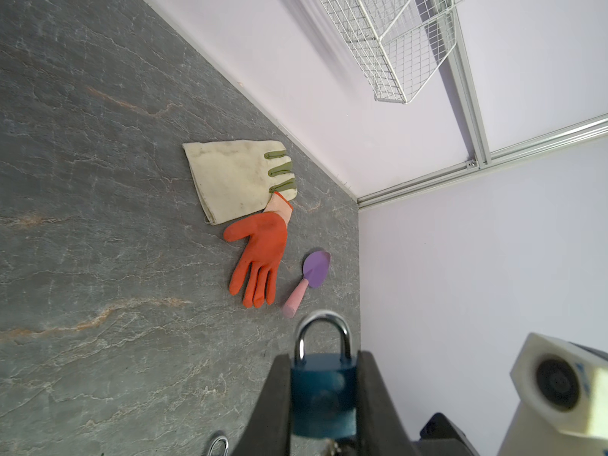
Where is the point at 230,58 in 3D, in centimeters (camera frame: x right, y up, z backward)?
(-14.7, 31.8, -51.9)

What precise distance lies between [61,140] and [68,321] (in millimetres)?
187

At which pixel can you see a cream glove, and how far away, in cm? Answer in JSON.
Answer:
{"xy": [236, 178], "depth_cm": 47.7}

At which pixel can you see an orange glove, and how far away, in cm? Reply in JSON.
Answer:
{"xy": [260, 257], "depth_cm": 46.7}

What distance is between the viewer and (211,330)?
0.391 meters

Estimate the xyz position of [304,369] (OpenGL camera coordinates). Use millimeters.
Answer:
(1, -43, -84)

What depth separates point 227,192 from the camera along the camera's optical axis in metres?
0.456

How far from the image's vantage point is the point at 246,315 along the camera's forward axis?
0.442 meters

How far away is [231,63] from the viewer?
52.5 cm

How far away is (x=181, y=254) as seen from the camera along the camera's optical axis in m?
0.380

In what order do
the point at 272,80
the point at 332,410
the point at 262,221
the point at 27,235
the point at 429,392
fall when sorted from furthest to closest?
the point at 429,392 → the point at 272,80 → the point at 262,221 → the point at 27,235 → the point at 332,410

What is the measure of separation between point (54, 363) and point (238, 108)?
17.87 inches

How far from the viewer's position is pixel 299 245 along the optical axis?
0.591 meters

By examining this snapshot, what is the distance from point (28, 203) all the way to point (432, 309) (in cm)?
76.3

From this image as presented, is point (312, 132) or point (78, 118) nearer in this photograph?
point (78, 118)

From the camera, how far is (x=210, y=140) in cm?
46.0

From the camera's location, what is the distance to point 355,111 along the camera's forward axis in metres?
0.616

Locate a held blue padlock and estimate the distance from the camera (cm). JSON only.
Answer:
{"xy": [323, 394], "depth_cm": 7.7}

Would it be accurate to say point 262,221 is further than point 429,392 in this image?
No

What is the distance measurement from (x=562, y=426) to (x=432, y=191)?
756mm

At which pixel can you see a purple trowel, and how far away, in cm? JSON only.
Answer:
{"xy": [315, 272], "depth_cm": 59.9}
